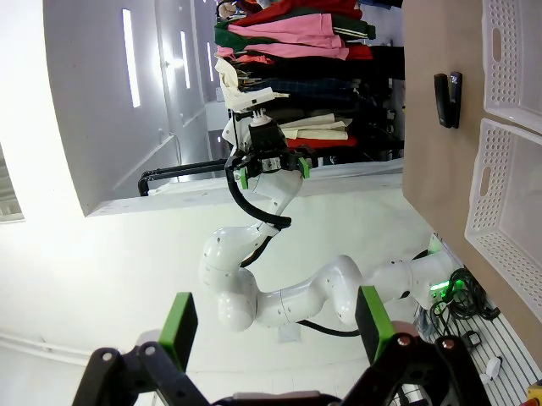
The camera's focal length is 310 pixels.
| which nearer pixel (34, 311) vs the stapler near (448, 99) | The stapler near (448, 99). |
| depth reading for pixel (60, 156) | 5 feet. |
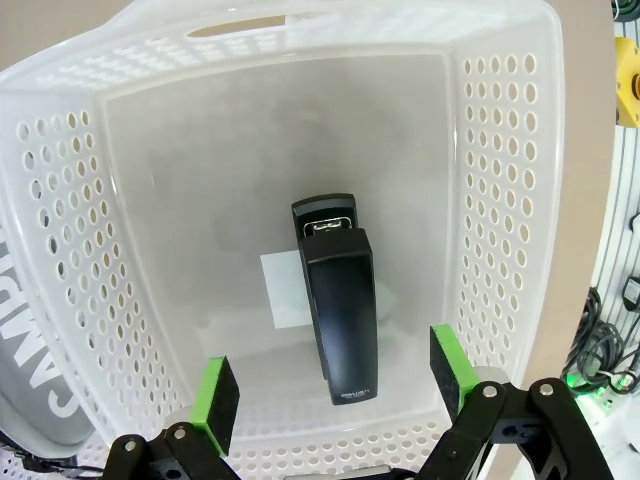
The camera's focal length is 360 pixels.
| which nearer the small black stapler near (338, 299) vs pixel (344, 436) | The small black stapler near (338, 299). |
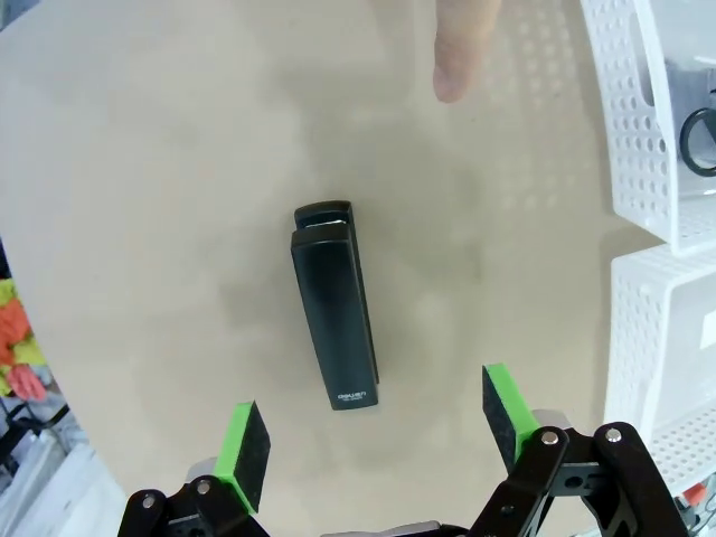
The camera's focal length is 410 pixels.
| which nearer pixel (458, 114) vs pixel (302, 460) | Pixel (458, 114). |
